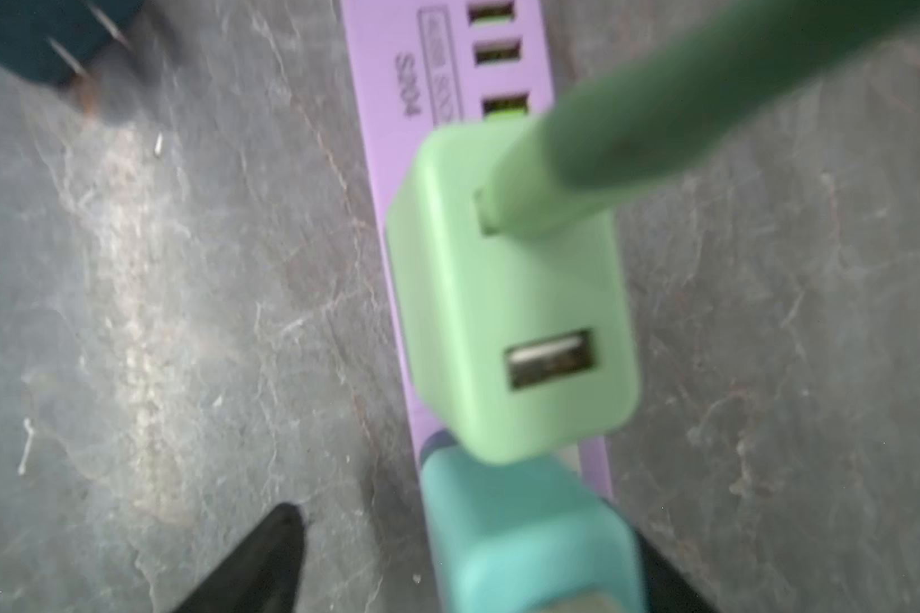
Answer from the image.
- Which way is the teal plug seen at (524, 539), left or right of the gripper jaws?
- right
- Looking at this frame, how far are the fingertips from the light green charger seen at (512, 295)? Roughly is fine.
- 7 centimetres
